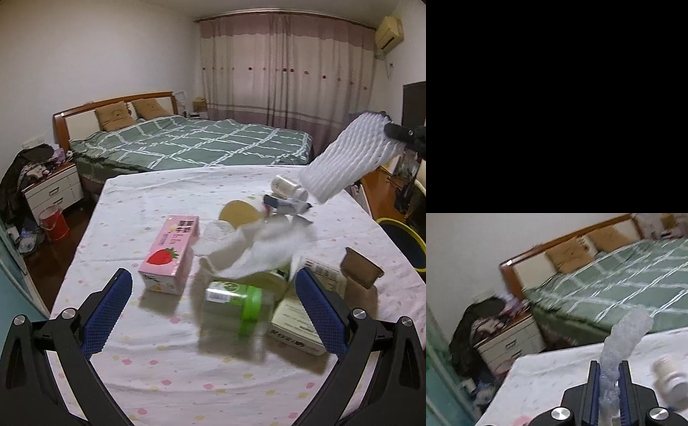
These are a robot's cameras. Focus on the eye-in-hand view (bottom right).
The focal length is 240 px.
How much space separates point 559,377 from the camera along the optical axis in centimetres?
53.6

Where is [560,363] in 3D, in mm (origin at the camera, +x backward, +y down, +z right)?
(-570, 107, 7)

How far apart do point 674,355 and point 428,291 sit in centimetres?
234.8

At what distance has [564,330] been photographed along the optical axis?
5.403 ft

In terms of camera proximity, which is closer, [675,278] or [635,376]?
[635,376]

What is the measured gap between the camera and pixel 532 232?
247.0 centimetres

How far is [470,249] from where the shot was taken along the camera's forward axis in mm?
2256

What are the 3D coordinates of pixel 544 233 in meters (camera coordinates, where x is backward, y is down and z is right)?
(-2.527, -0.953, -0.166)

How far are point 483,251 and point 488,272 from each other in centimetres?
22.3

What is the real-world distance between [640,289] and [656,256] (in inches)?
33.62

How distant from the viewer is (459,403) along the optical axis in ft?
5.309

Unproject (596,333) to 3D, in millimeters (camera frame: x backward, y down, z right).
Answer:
(-1254, 76, 210)

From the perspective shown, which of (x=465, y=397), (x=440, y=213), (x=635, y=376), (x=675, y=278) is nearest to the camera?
(x=635, y=376)

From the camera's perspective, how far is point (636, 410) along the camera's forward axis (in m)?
0.081

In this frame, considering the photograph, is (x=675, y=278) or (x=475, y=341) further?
(x=475, y=341)

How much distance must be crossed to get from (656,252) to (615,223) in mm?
916

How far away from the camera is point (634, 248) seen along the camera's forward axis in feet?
7.892

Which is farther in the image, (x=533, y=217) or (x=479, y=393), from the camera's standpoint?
(x=533, y=217)

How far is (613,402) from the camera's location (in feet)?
0.406

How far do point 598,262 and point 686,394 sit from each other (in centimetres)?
209.7

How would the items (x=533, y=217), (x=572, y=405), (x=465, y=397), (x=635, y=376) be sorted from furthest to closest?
(x=533, y=217) > (x=465, y=397) > (x=635, y=376) > (x=572, y=405)

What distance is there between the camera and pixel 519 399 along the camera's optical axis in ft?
1.725

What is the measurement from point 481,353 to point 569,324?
93.1cm
